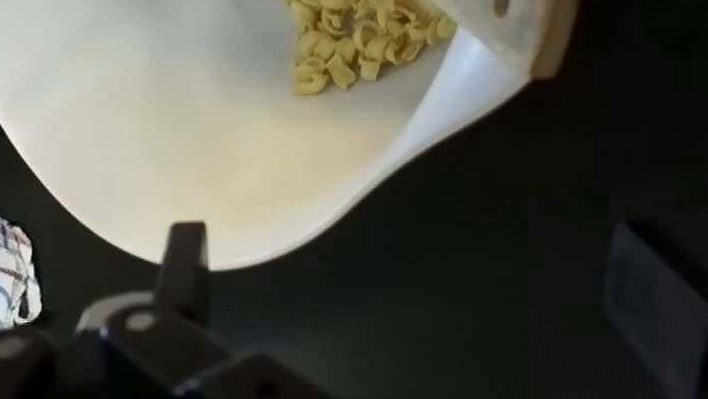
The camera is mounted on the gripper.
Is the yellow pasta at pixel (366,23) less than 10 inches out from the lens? no
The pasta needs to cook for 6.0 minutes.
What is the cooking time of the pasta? 6.0 minutes
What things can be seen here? There is a white container, some yellow pasta, a pale object with a hole and a brown edge, a patterned cloth and dark gripper fingers.
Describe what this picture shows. A robot gripper is open over a dark surface beside a white container with small pieces of yellow pasta in it.
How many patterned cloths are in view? There is one patterned cloth.
